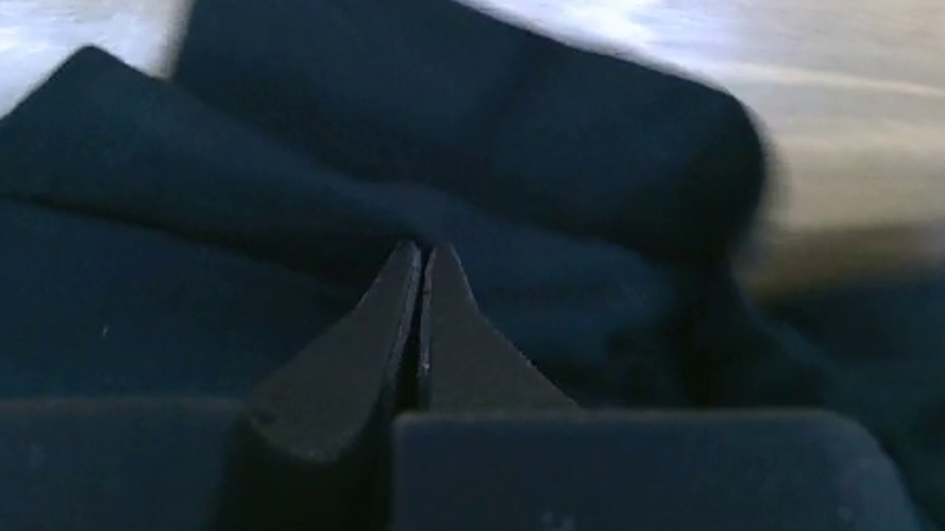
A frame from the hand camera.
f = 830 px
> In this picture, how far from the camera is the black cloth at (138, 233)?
0.187m
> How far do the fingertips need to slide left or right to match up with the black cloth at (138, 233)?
left by 0.067m
